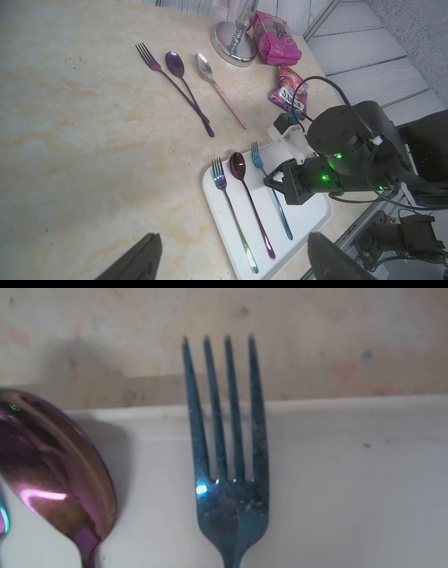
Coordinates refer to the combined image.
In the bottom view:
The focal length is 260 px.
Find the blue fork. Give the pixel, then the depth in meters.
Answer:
[230, 496], 0.075 meters

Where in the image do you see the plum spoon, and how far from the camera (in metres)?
[50,473], 0.078 metres

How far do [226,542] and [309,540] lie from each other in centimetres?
2.6

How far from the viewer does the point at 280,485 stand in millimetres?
77

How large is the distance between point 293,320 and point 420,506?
2.50 inches

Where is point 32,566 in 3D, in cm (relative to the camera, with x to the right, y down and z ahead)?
(-7.4, 5.0, 9.8)

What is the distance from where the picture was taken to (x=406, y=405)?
7.3 centimetres

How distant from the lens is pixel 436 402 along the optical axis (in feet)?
0.23

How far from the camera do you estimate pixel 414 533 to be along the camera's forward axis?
0.07 metres

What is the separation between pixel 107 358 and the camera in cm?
8.7

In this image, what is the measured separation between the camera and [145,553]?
8.8 centimetres

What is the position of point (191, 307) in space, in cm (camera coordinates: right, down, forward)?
(-0.9, -3.2, 8.1)

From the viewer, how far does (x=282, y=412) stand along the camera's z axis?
0.08 m

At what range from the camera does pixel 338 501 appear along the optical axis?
76 millimetres

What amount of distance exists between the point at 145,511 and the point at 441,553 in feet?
0.31

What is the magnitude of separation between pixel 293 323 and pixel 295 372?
1.3cm
